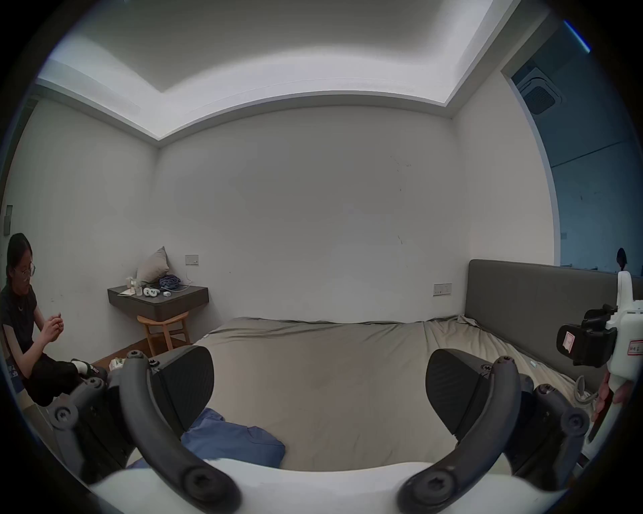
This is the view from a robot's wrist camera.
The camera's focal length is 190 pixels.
> Less than 8 ft from the camera: is that where the spot at (438, 118) is? True or false?
true
> For the spot at (317, 101) and the spot at (175, 208), which is farther from the camera?
spot at (175, 208)
> What distance is the spot at (462, 253) from the camera at, in feet? Number only.
4.3
